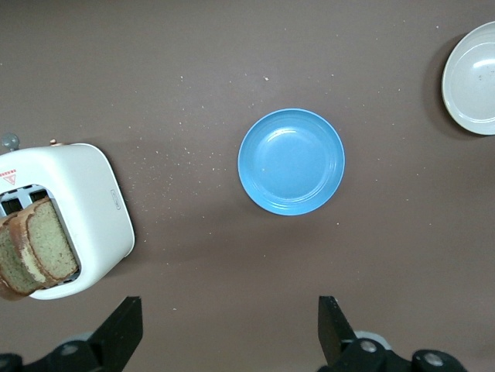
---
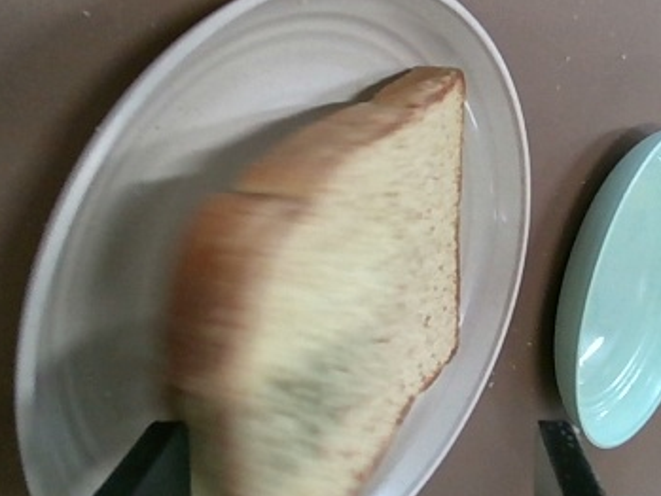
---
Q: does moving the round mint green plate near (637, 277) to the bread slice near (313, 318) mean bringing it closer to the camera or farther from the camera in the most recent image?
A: closer
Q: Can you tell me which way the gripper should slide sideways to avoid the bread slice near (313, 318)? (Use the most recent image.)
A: right
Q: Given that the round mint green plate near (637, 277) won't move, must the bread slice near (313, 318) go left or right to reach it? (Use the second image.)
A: right
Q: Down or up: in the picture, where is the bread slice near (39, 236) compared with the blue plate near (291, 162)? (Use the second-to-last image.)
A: down
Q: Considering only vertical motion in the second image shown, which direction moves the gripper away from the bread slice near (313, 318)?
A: down
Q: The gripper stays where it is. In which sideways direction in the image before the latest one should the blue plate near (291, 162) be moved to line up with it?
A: left
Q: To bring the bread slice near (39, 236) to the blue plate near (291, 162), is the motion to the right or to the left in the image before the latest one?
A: right
